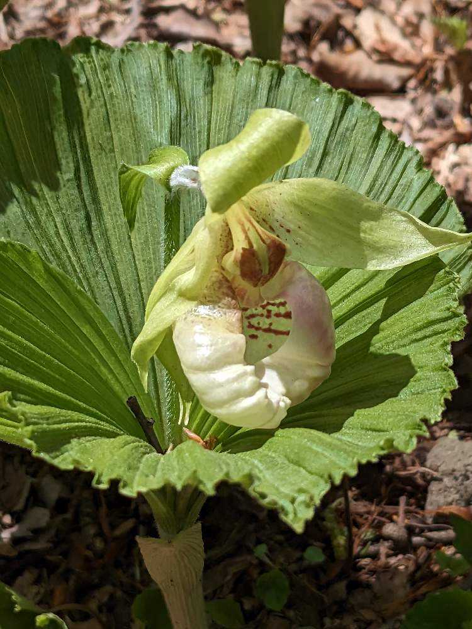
More than 50 millimetres wide: is that true of the dry brown leaf at (x=358, y=70)? No
the depth at the small brown stick at (x=347, y=522) (mm)? Approx. 384 millimetres
